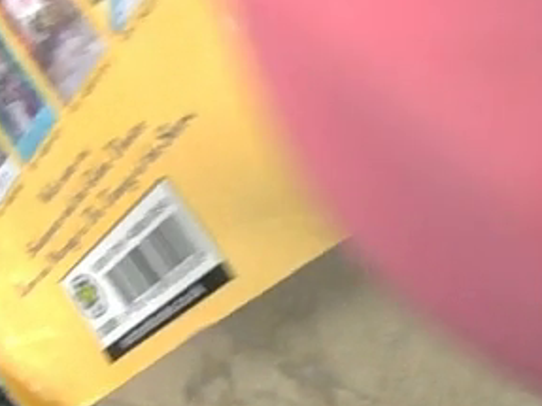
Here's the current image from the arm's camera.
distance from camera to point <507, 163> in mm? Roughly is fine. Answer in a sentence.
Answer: It's 156 mm away.
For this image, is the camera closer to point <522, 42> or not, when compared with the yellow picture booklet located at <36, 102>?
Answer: yes
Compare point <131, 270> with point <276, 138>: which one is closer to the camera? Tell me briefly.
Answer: Closer: point <276, 138>
